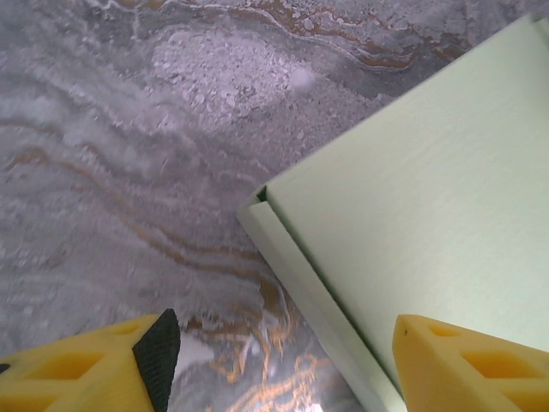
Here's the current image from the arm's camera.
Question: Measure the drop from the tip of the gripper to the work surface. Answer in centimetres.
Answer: 4.5

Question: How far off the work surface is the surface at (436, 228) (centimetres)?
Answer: 4.2

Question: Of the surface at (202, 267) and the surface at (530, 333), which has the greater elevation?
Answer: surface at (530, 333)

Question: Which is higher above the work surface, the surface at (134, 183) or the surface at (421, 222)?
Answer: surface at (421, 222)

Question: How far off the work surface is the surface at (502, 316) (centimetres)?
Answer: 4.4

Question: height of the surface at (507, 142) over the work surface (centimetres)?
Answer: 4.4

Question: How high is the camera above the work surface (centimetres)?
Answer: 13.8

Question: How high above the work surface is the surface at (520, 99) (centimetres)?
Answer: 4.4

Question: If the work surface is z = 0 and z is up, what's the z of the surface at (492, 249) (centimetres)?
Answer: 4.3

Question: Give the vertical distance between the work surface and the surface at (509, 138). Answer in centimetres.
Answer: 4.4

